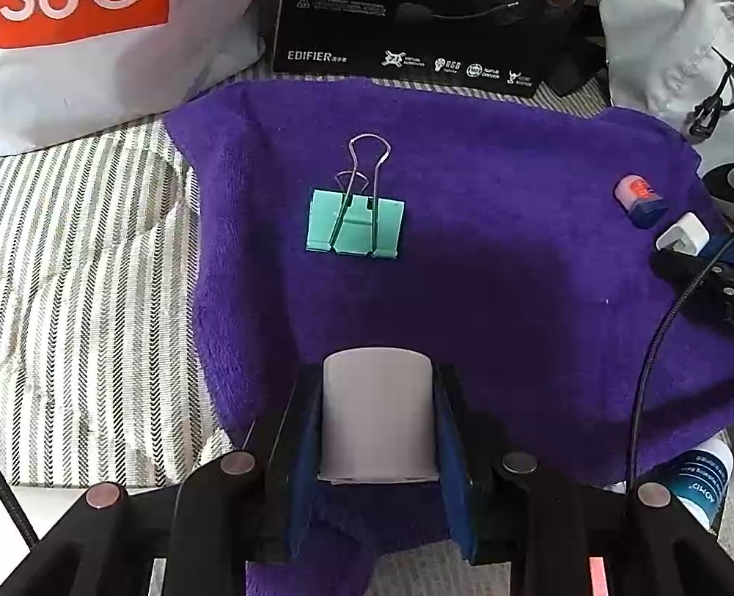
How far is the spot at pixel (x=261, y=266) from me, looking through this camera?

17.3 cm

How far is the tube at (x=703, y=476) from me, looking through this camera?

14.8 cm

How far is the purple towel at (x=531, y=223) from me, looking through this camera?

24.1 cm

